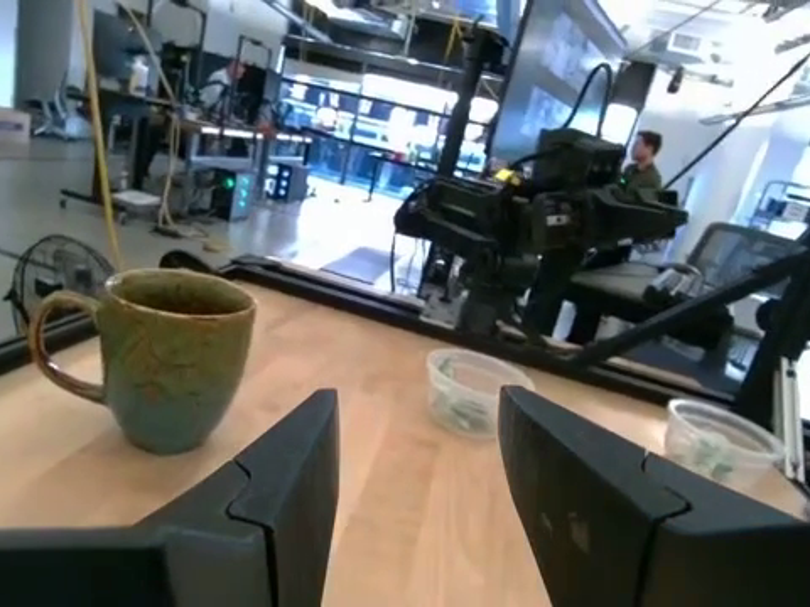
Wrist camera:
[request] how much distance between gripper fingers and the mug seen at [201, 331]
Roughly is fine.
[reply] 27 cm
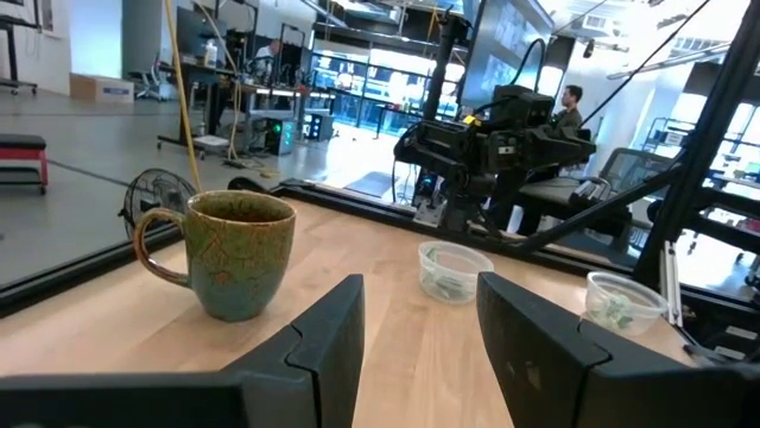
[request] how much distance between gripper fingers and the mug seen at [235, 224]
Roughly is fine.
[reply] 27 cm
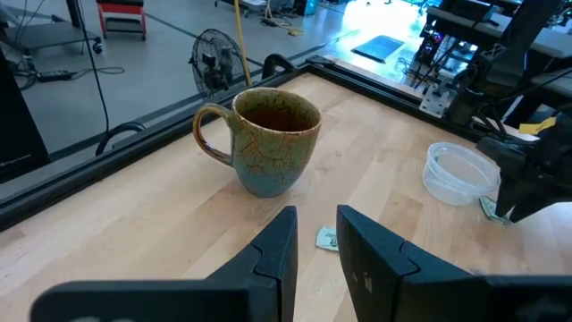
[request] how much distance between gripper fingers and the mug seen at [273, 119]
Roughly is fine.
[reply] 28 cm
